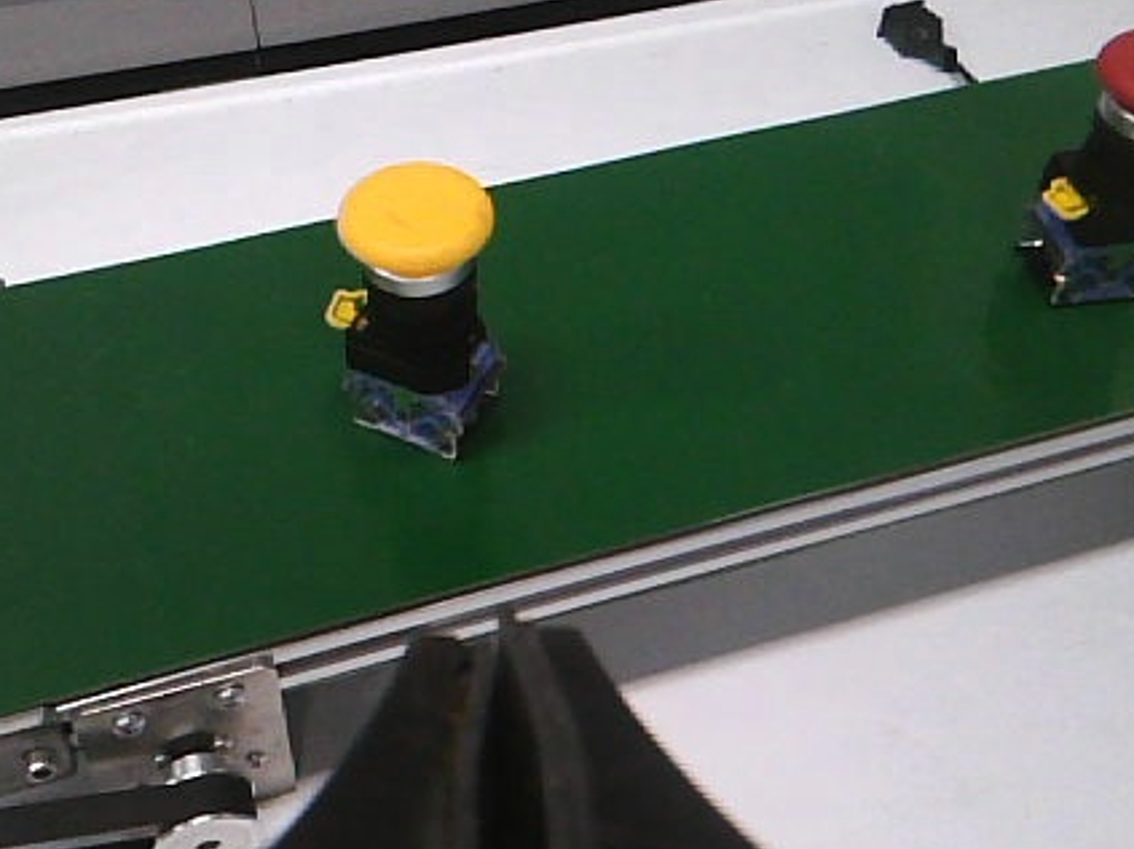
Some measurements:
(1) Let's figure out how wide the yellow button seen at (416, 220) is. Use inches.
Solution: 1.4 inches
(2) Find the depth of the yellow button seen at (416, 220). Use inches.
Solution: 12.2 inches
